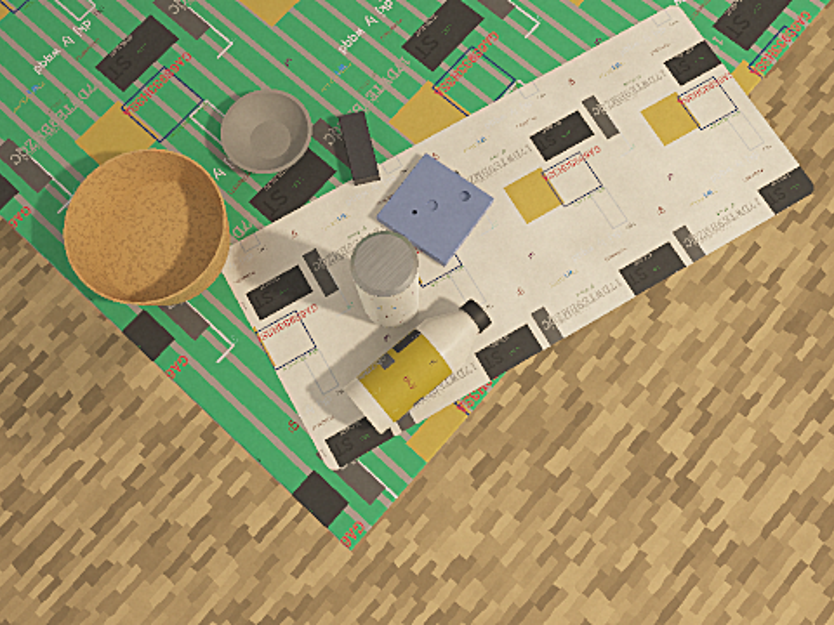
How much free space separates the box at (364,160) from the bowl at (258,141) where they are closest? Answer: 28 mm
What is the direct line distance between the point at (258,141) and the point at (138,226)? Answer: 144 mm
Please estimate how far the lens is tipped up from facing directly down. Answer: 12 deg
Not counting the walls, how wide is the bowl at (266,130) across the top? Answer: 82 mm
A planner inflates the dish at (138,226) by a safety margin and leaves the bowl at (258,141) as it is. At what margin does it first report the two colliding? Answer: 32 mm
